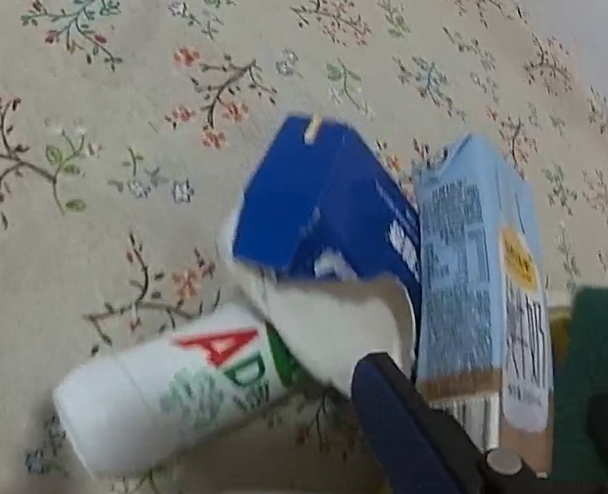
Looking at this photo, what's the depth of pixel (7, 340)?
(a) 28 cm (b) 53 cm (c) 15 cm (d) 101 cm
c
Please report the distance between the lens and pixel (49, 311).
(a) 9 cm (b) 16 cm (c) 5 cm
b
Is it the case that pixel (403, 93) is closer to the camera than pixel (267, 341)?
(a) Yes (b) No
b
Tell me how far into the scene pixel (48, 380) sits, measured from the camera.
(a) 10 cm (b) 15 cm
b
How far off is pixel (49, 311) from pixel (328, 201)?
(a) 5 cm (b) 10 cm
b
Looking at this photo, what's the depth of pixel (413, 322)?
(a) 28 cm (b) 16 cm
b
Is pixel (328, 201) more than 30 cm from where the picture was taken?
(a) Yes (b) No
b
